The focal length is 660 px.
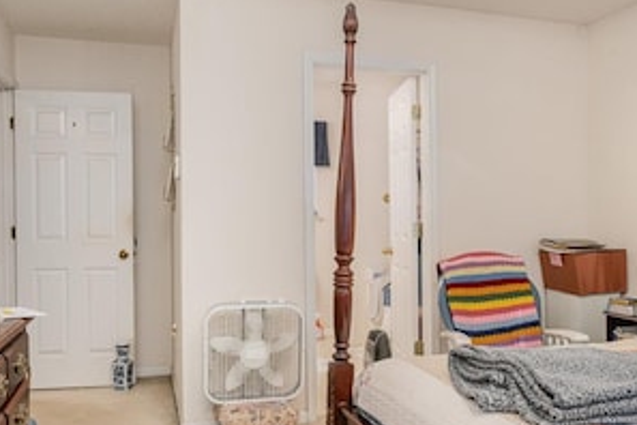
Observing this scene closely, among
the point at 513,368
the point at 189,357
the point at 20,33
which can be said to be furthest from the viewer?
the point at 20,33

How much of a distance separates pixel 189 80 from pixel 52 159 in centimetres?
172

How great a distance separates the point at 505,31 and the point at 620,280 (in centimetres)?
172

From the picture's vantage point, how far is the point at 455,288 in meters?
3.32

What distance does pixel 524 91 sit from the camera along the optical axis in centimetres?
416

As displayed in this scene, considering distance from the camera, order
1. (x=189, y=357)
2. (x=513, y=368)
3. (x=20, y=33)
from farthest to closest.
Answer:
(x=20, y=33) → (x=189, y=357) → (x=513, y=368)

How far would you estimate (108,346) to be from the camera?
193 inches

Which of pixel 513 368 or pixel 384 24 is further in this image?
pixel 384 24

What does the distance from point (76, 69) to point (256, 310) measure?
8.55 ft

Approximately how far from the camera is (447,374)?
1.96m

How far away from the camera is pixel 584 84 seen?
427cm

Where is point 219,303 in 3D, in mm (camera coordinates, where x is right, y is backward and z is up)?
(-528, -3678, -503)

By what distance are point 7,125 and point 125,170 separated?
2.64ft

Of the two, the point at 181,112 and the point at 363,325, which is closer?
the point at 181,112

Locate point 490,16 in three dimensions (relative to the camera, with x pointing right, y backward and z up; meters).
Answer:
(1.10, -4.11, 1.24)

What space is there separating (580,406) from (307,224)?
8.13 feet

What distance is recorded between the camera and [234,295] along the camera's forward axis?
371 cm

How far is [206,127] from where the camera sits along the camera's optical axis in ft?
12.1

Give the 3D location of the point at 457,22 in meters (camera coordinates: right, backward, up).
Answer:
(0.88, -4.05, 1.18)

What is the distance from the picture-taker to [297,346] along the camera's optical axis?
3.54 m

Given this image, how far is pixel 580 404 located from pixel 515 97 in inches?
119

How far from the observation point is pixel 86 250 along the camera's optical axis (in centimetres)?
492
